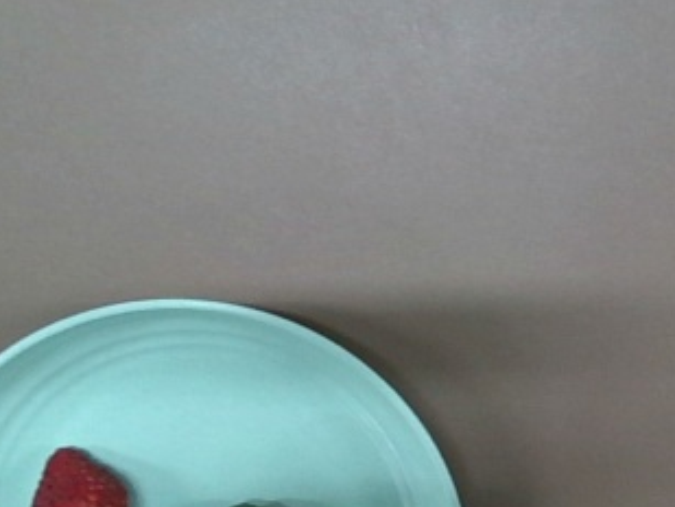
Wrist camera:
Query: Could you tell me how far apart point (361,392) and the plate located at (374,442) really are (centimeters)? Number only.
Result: 2.3
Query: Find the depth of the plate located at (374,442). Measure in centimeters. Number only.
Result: 30.8
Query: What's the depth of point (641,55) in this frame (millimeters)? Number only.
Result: 294
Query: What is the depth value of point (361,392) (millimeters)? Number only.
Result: 299
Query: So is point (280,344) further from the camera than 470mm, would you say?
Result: no
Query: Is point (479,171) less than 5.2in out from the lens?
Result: no
